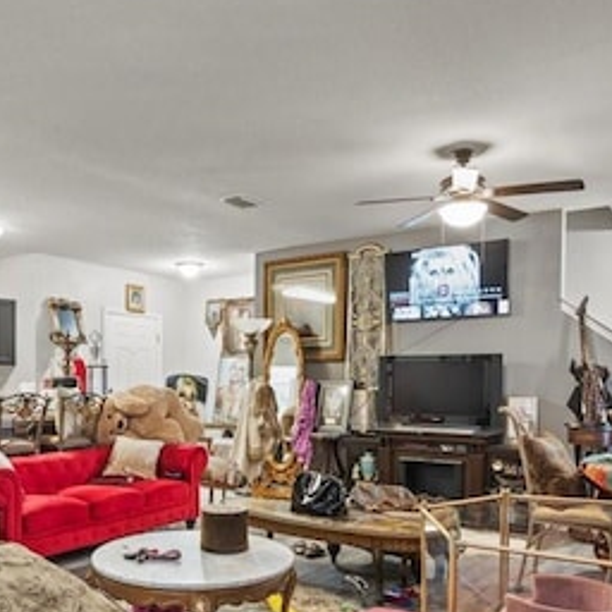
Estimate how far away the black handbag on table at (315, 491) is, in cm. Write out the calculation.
Edge pixels: (290, 495), (347, 495)
Physical span ~ 30.2 cm
Apparent span = 347 - 290 = 57 px
Focal length ~ 670 px
Depth = focal length * physical span / apparent span = 670 * 30.2 / 57 = 355.0 cm
